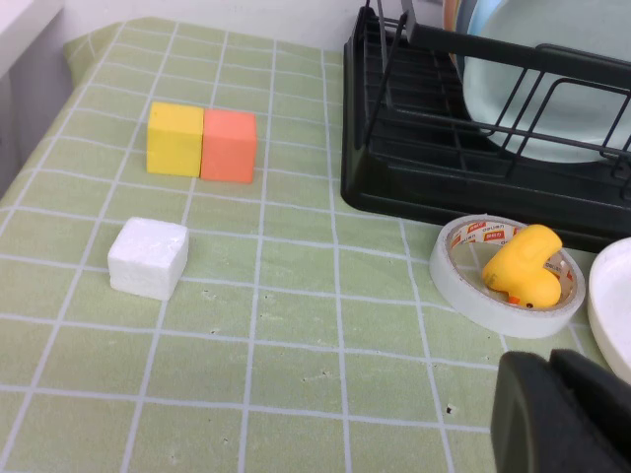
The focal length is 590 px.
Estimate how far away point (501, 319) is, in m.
0.36
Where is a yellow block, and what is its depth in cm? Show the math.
Pixel: (175, 125)
Edges: (171, 173), (178, 105)
Size in the image = √((178 - 171)² + (173 - 105)²) = 68 px
Actual size ≈ 5.0 cm
Distance from the camera = focal length · actual size / size in the image = 590 · 5.0 / 68 = 43.4 cm
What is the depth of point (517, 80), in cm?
44.7
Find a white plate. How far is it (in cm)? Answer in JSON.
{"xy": [609, 275], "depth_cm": 41.8}
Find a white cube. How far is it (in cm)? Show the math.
Pixel: (148, 255)
Edges: (139, 295), (155, 221)
Size in the image = √((155 - 139)² + (295 - 221)²) = 76 px
Actual size ≈ 4.4 cm
Distance from the camera = focal length · actual size / size in the image = 590 · 4.4 / 76 = 34.2 cm
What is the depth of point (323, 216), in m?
0.43
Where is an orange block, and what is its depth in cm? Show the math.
Pixel: (229, 148)
Edges: (226, 180), (232, 111)
Size in the image = √((232 - 226)² + (180 - 111)²) = 69 px
Actual size ≈ 5.1 cm
Distance from the camera = focal length · actual size / size in the image = 590 · 5.1 / 69 = 43.6 cm
